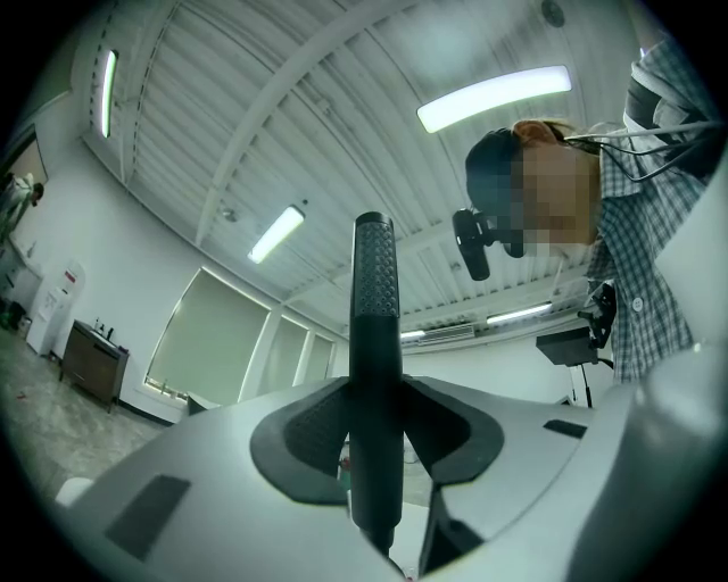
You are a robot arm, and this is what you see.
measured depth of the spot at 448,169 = 129 cm.
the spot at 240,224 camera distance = 195 cm.
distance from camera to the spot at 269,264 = 258 cm.
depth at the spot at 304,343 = 357 cm.
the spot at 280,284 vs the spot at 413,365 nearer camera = The spot at 280,284.
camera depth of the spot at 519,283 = 226 cm.
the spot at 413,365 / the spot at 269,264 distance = 397 cm.
